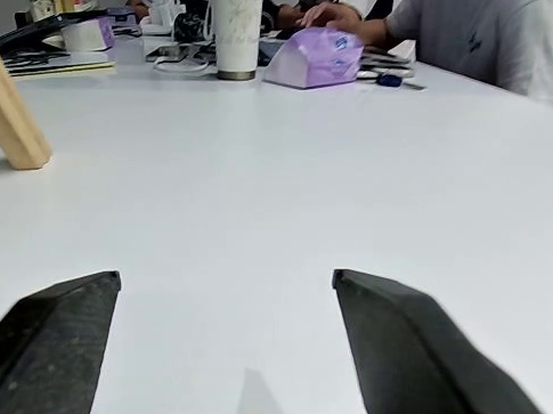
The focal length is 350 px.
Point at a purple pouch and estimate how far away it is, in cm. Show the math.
Pixel: (317, 57)
Opposite edges: (274, 58), (360, 58)
Apparent size = 360 - 274 = 86 px
Physical size ≈ 12.5 cm
Distance = focal length * physical size / apparent size = 350 * 12.5 / 86 = 50.9 cm
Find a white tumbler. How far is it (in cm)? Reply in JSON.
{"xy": [237, 17], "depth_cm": 48.8}
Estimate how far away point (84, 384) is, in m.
0.081
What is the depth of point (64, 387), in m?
0.071
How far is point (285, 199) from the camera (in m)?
0.232
